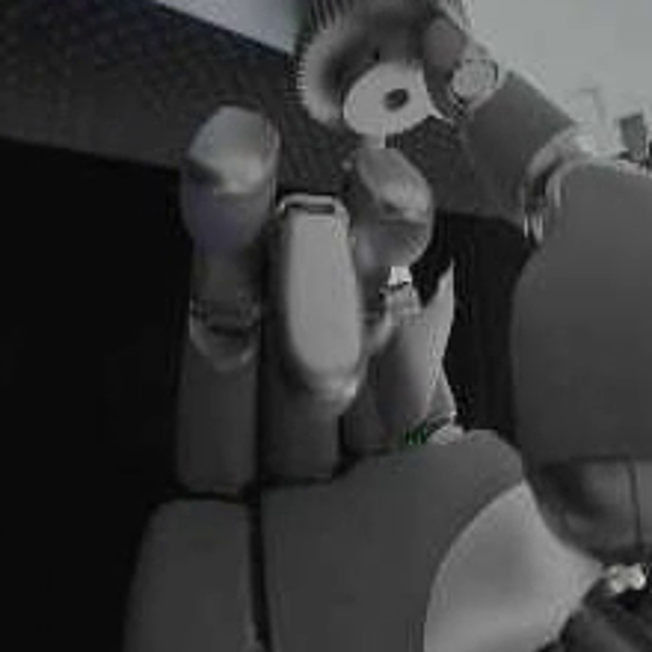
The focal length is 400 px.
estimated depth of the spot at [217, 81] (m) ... 0.16
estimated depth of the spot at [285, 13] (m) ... 0.12
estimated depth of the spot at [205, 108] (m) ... 0.18
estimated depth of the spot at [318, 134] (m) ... 0.21
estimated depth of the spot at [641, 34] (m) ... 0.11
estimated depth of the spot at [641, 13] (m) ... 0.10
